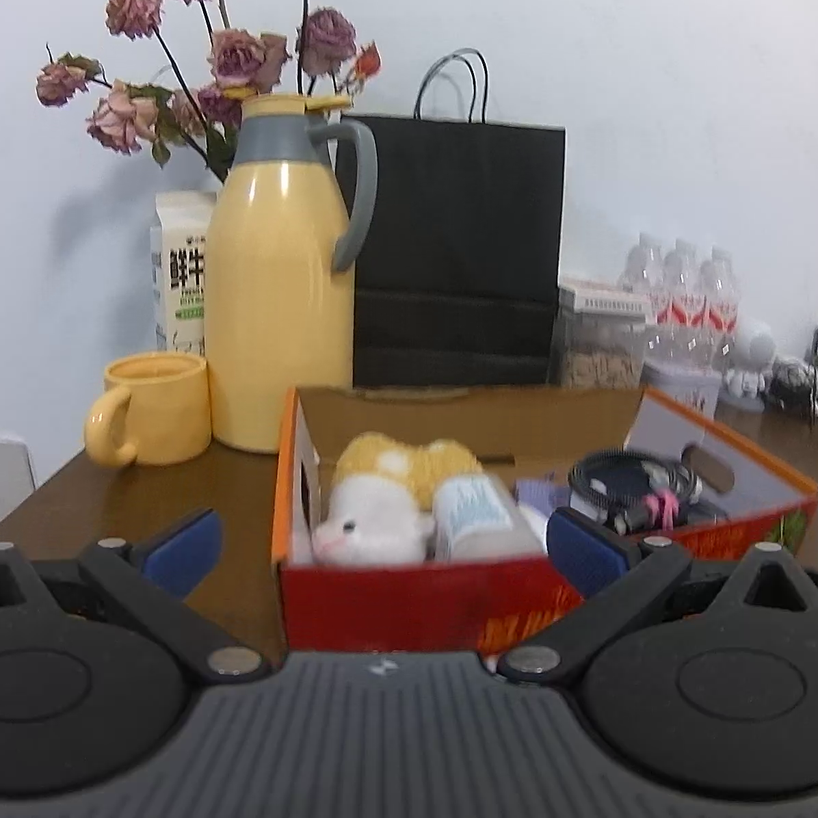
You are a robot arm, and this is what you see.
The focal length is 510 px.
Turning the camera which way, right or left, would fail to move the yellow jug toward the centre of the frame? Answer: Right.
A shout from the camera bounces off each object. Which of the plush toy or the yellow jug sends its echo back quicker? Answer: The plush toy.
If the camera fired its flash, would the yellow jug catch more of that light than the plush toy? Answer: No.
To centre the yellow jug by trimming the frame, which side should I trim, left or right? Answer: Right.
